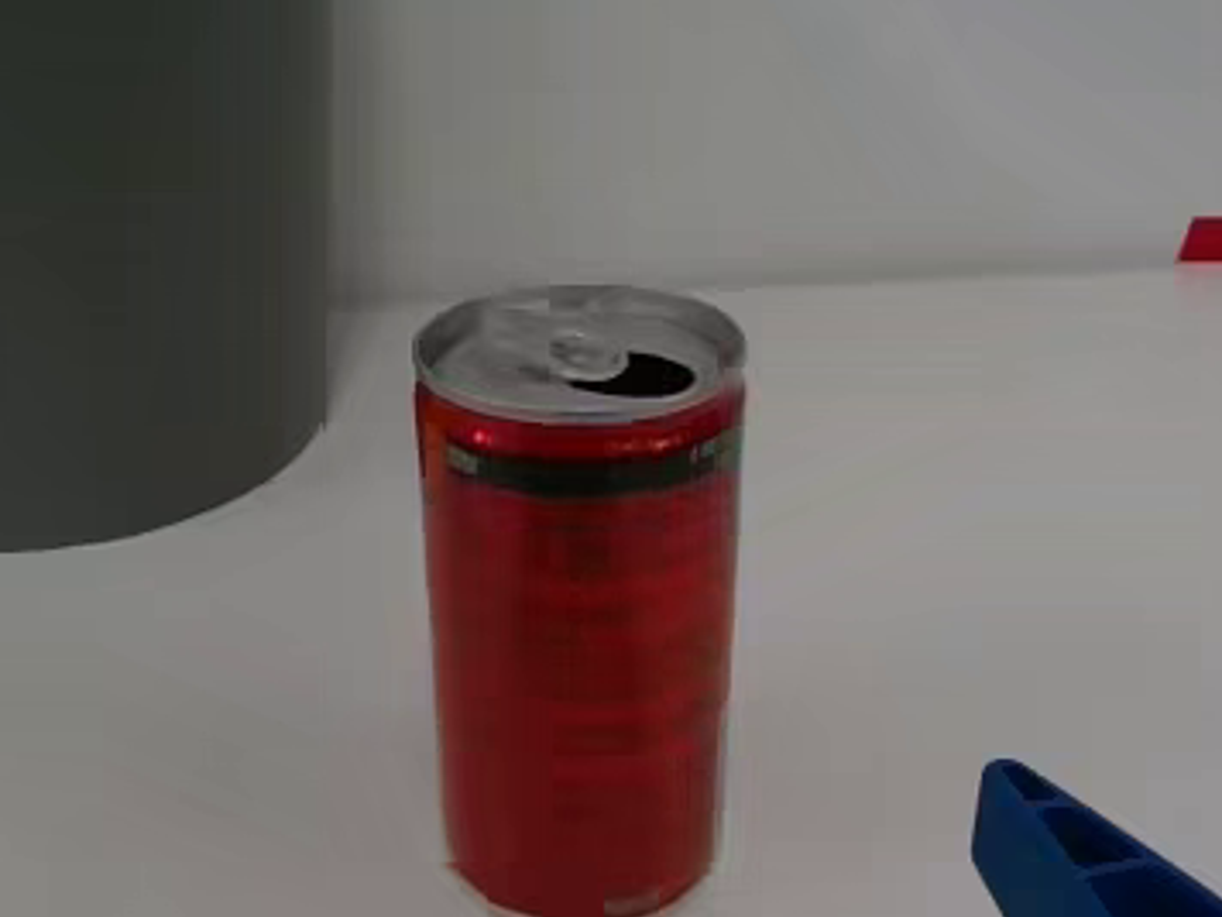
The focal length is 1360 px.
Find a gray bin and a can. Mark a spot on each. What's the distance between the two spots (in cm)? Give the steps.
Gray bin: pixel (25, 32), depth ≈ 29.8 cm
Can: pixel (585, 647), depth ≈ 20.4 cm
Difference across the image ≈ 16.8 cm
Depth difference = 29.8 - 20.4 = 9.4 cm
Straight-line distance = √(difference across the image² + depth difference²) = √(16.8² + 9.4²) = 19.3 cm
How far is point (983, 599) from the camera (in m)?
0.325
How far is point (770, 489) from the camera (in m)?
0.378
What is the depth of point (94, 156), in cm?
32.0
